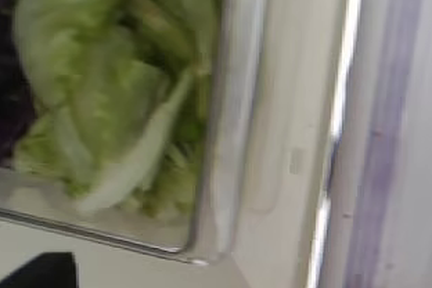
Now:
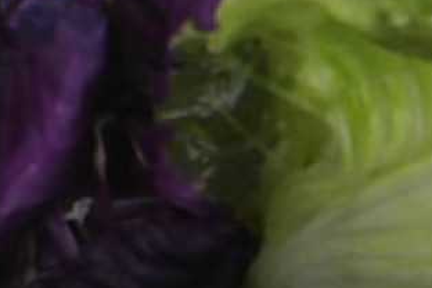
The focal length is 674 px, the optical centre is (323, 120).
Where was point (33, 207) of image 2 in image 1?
out of view
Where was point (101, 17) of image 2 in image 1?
out of view
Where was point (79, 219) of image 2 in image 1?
out of view
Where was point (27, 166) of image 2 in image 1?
out of view
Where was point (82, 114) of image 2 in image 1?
out of view
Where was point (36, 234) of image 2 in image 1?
out of view
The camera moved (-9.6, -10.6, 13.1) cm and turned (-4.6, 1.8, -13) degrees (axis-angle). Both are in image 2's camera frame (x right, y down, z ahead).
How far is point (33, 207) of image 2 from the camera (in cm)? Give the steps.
Same point in image 1: out of view, so can't triangulate
Depth by eye ≈ 13.3 cm
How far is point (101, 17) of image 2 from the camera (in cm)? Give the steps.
Same point in image 1: out of view, so can't triangulate
Depth by eye ≈ 12.6 cm
